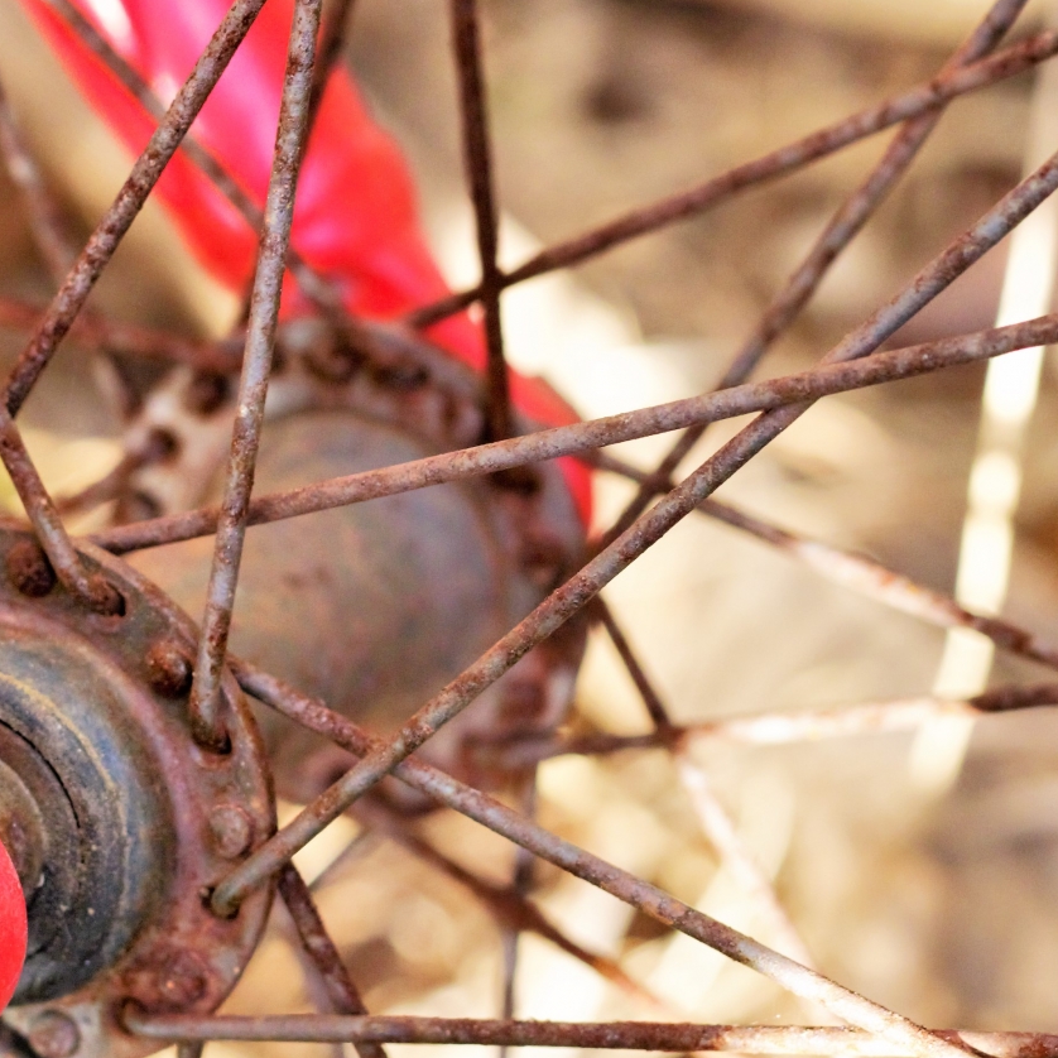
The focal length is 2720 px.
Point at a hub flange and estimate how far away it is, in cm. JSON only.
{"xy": [370, 556], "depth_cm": 23.8}
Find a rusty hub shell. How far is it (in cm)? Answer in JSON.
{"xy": [72, 772], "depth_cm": 20.1}
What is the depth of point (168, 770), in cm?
20.2
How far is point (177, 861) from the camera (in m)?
0.203
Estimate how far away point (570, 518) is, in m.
0.256
